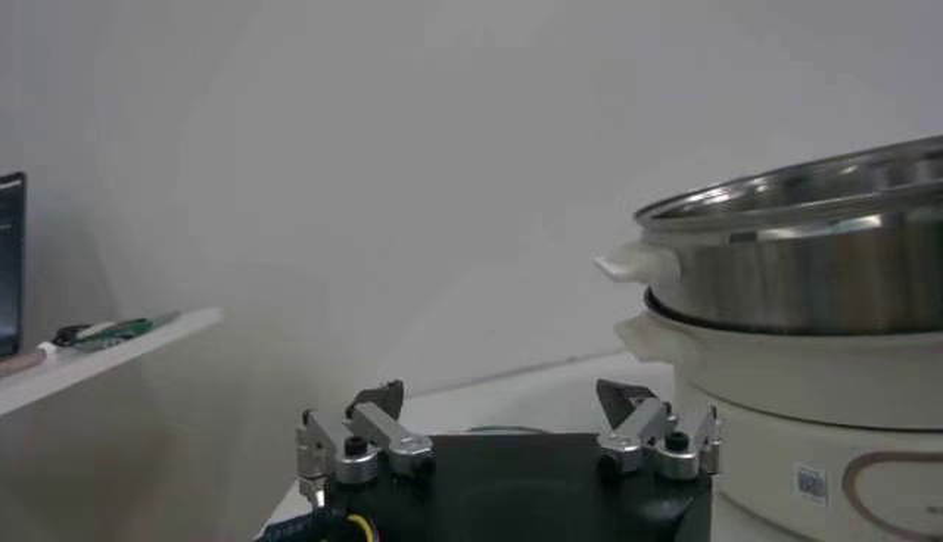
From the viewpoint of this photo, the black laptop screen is 0.675 metres away.
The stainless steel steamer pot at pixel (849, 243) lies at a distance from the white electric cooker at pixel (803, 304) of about 0.039 metres.
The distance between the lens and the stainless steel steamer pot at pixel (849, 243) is 0.244 metres.
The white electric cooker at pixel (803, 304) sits 0.265 metres from the camera.
